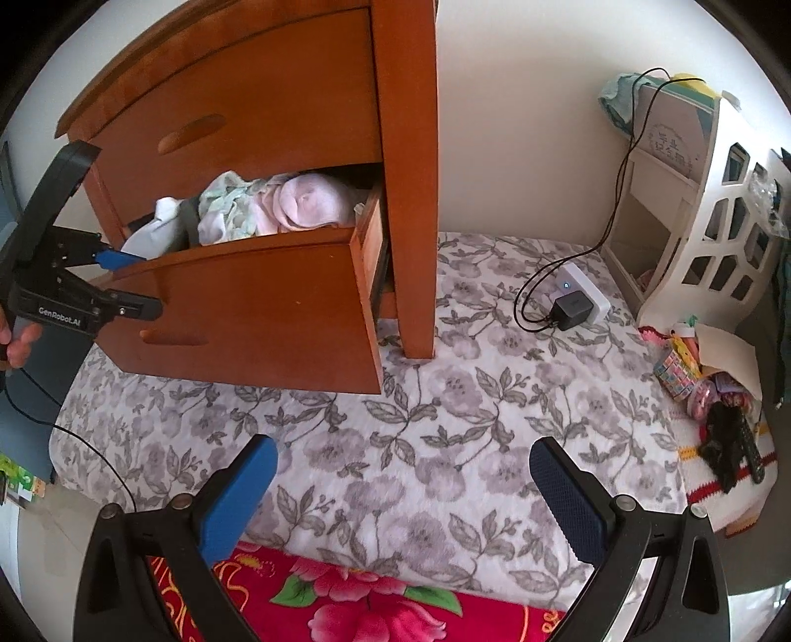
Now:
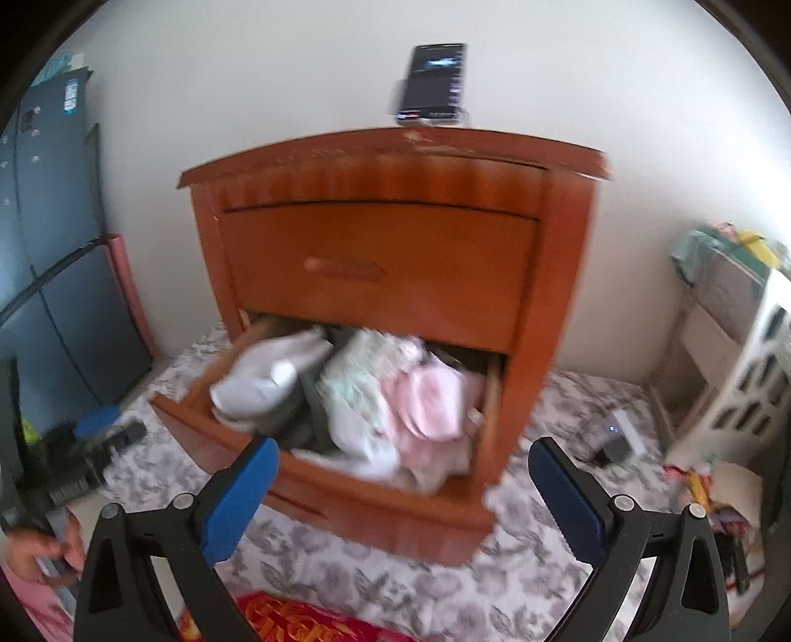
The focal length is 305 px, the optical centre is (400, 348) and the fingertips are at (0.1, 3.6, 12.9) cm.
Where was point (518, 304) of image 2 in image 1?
[373, 102]
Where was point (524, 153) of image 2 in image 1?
out of view
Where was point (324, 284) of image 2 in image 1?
[178, 157]
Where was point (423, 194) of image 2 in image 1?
[245, 30]
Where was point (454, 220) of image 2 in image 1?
[279, 40]
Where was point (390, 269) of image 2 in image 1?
[231, 111]
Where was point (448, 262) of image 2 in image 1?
[283, 80]
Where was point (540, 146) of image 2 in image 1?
out of view
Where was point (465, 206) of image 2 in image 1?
[286, 23]
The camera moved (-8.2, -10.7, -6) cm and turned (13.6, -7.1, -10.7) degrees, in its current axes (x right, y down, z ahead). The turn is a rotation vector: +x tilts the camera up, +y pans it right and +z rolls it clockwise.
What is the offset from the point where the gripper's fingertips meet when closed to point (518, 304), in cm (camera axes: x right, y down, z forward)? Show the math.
Same point in image 1: (373, 102)
Lens distortion: too large to triangulate
Depth by eye ≈ 28.1 cm
Right of the camera ≈ 11.6 cm
Down from the camera ≈ -4.3 cm
Offset = (right, down, depth) − fingertips = (11.6, -4.3, 28.1) − (0.1, 3.6, 12.9) = (11.5, -7.9, 15.2) cm
Would the fingertips close on that exact spot? no
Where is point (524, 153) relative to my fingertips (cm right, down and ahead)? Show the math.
Same point in image 1: out of view, so can't triangulate
Depth by eye ≈ 18.2 cm
Right of the camera ≈ 9.4 cm
Down from the camera ≈ -14.7 cm
Offset = (right, down, depth) − fingertips = (9.4, -14.7, 18.2) − (0.1, 3.6, 12.9) = (9.3, -18.3, 5.3) cm
Would the fingertips close on that exact spot? no
